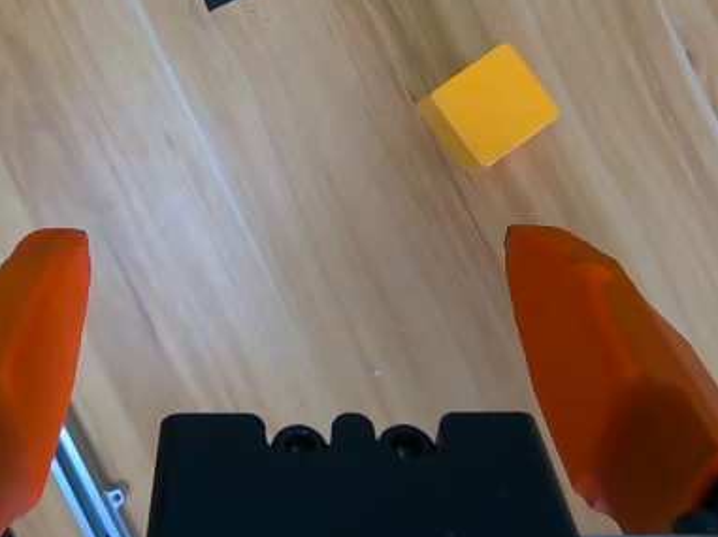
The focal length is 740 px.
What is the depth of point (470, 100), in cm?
29.8
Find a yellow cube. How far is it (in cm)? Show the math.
Location: (492, 106)
Opposite edges: (461, 71), (515, 148)
Apparent span = √((515 - 461)² + (148 - 71)²) = 94 px
True span ≈ 3.8 cm
Distance = focal length × true span / apparent span = 740 × 3.8 / 94 = 29.9 cm
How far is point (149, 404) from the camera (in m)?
0.353
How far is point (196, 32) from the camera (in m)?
0.345
